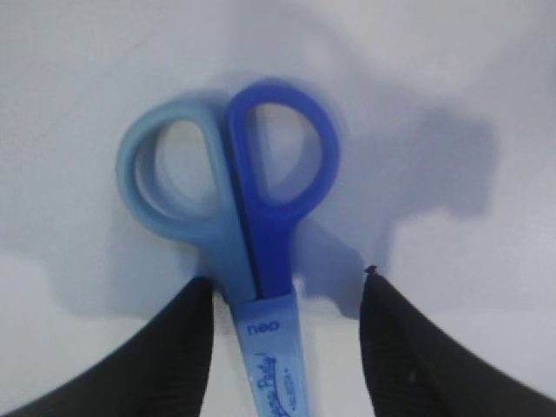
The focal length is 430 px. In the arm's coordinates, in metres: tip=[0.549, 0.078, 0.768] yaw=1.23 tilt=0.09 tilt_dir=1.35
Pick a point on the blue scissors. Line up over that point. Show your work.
Blue scissors: at (253, 235)
Spot straight below the gripper: (286, 306)
Error right in the picture: about -0.009 m
Error up in the picture: about 0.023 m
Picture right, in the arm's axes = (cos(yaw), sin(yaw)) = (cos(1.23), sin(1.23)) = (0.334, 0.942)
Picture up, in the arm's axes = (-sin(yaw), cos(yaw)) = (-0.942, 0.334)
Move = error right * picture right + error up * picture up = -0.009 * (0.334, 0.942) + 0.023 * (-0.942, 0.334) = (-0.025, -0.001) m
New position = tip + move = (0.549, 0.078) + (-0.025, -0.001) = (0.524, 0.077) m
Distance to move = sqrt((-0.025)^2 + (-0.001)^2) = 0.025 m
Lined up before moving (within 0.02 m)? 0.025 >= 0.02, so no
